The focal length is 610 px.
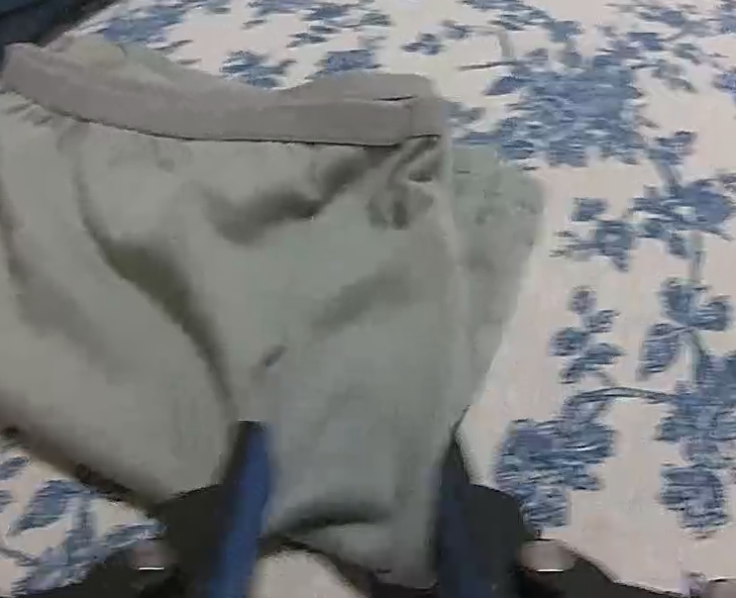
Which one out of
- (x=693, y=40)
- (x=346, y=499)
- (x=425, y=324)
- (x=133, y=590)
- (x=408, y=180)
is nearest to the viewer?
(x=133, y=590)

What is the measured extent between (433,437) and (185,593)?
62 millimetres

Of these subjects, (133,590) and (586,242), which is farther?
(586,242)

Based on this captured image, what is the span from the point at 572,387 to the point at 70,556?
12.3 centimetres

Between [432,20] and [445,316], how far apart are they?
17.6 centimetres

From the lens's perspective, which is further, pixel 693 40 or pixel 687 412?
pixel 693 40

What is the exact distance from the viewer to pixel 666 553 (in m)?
0.109

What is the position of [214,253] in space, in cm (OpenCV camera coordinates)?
(-3.8, -1.1, 14.9)

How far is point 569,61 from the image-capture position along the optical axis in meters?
0.226

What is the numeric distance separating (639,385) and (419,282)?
2.32 inches

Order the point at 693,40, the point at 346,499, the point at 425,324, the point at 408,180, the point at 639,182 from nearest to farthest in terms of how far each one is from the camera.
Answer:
the point at 346,499, the point at 425,324, the point at 408,180, the point at 639,182, the point at 693,40

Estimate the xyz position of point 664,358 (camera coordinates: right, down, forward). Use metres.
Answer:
(0.074, 0.015, 0.139)

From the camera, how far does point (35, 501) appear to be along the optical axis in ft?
0.420

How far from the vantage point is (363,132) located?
16.3cm

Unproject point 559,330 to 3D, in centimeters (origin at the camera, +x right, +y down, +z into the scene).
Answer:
(4.8, 0.8, 14.7)

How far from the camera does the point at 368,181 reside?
0.524 ft

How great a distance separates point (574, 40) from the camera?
236 millimetres

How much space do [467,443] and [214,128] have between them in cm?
11.4

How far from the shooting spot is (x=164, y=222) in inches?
6.06

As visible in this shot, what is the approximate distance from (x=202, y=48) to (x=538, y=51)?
0.496ft

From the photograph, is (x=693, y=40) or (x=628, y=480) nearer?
(x=628, y=480)

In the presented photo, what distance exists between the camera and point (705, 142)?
19.0 cm

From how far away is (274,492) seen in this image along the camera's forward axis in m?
0.118
